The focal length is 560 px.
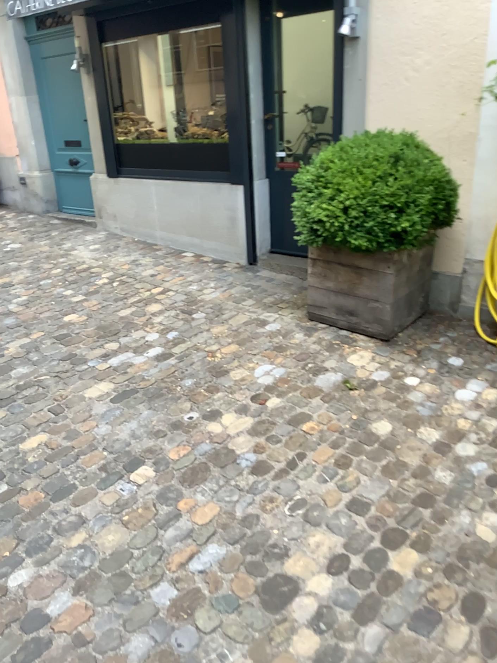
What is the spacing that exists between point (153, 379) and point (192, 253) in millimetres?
2194

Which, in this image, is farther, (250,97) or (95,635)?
(250,97)

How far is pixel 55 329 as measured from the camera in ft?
11.7

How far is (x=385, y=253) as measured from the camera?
10.2 feet

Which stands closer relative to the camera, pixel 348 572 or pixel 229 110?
pixel 348 572

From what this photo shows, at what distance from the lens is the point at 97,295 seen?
4.09 metres

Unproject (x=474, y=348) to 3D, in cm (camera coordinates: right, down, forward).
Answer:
(132, 10, 325)

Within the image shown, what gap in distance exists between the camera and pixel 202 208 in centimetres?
479

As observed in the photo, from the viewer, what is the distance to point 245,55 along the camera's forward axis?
13.7ft

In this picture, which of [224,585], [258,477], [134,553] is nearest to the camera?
[224,585]

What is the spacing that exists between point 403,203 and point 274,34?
2194 mm

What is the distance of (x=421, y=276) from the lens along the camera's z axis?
3.51 m

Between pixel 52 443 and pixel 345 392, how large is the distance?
4.60 feet

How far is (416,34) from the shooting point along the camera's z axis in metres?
3.29

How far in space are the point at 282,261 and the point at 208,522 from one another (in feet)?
9.75

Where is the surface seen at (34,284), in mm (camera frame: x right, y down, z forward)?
(-1658, -361, 4311)

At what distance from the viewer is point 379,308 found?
324 cm

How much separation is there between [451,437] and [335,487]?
64 cm

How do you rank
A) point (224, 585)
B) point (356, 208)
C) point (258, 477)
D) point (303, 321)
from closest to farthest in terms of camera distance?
1. point (224, 585)
2. point (258, 477)
3. point (356, 208)
4. point (303, 321)

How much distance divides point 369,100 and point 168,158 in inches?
79.6

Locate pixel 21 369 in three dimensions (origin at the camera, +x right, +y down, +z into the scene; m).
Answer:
(-1.26, 0.21, 3.09)

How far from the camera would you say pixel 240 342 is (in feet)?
10.9

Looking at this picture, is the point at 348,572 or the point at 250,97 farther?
the point at 250,97
